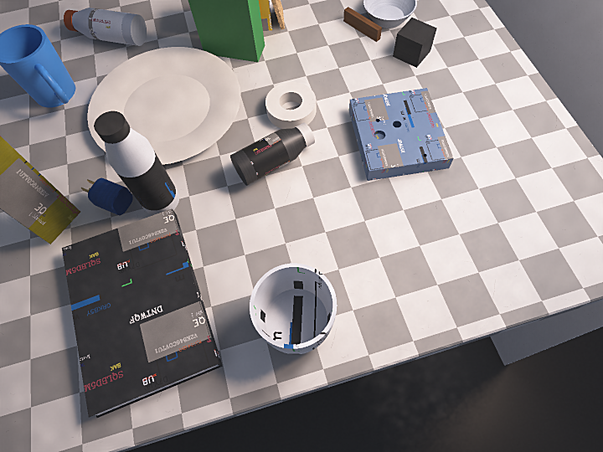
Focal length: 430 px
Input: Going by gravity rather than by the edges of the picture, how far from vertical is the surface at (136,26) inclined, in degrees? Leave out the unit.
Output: 0
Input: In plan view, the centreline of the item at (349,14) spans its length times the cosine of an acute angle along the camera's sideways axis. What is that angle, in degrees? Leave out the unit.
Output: 46
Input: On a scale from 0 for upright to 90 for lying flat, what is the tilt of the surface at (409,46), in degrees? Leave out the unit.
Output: 0
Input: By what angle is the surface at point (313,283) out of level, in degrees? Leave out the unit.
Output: 85
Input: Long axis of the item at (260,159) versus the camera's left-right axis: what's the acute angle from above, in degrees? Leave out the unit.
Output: 32
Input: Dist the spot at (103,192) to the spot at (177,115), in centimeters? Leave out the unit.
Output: 16.0
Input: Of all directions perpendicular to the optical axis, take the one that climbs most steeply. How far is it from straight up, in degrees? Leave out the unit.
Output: 64
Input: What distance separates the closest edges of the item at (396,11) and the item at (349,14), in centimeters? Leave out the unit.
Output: 0.6
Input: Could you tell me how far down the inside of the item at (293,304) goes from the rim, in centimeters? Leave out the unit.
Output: 5.7
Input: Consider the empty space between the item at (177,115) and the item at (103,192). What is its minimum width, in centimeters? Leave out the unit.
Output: 3.6
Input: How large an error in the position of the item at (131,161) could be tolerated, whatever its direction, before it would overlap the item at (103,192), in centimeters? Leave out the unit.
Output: 1.1
